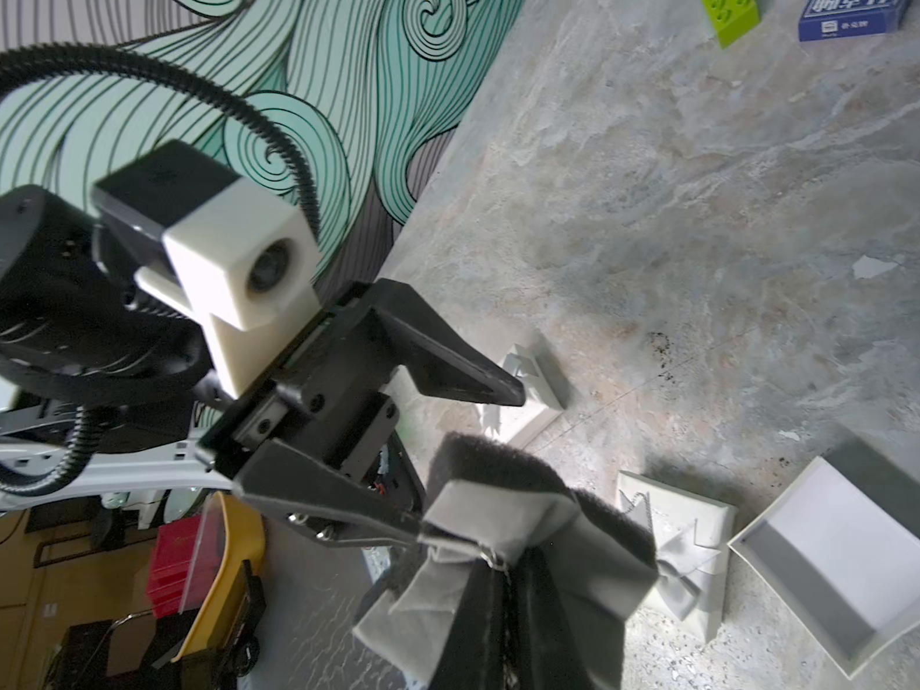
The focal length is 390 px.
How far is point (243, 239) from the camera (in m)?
0.11
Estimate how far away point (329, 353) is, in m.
0.17
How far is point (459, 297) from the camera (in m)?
0.51
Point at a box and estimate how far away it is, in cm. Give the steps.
Position in the image: (856, 576)
Edges: (793, 612), (896, 521)
Size in the image = √((896 − 793)² + (612 − 521)²) = 137 px
Real size ≈ 7.5 cm
Depth = focal length × real size ÷ size in the image = 390 × 7.5 ÷ 137 = 21.4 cm
